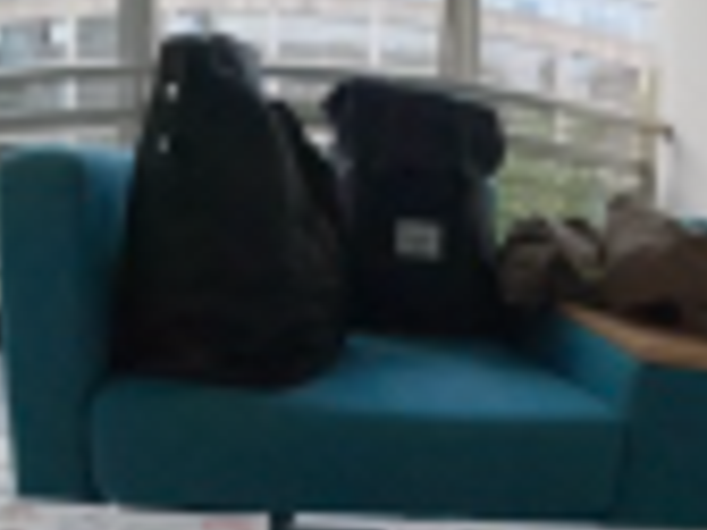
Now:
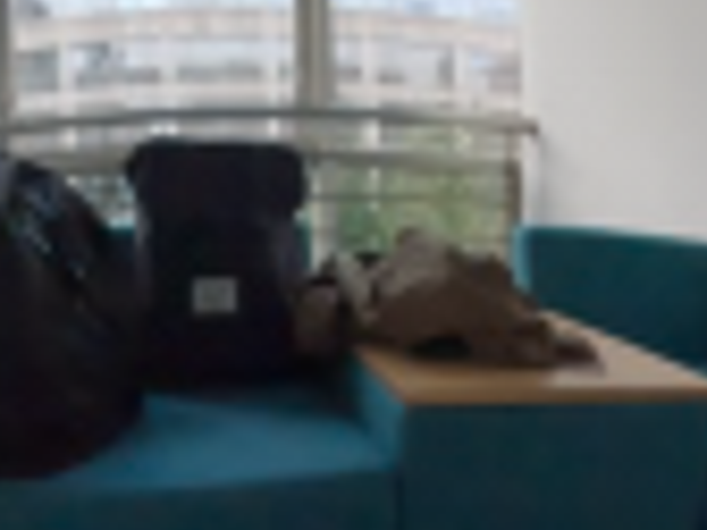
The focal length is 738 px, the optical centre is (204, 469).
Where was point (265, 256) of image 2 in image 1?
[470, 207]
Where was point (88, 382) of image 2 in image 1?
[321, 299]
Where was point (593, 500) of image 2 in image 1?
out of view
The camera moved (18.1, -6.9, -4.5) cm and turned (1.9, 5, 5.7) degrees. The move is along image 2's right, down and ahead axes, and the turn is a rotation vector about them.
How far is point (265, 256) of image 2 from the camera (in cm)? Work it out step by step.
Same point in image 1: (470, 207)
Lens distortion: too large to triangulate
Depth by eye: about 114.5 cm
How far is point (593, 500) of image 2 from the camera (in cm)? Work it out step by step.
Same point in image 1: out of view, so can't triangulate
Depth by eye: about 81.7 cm
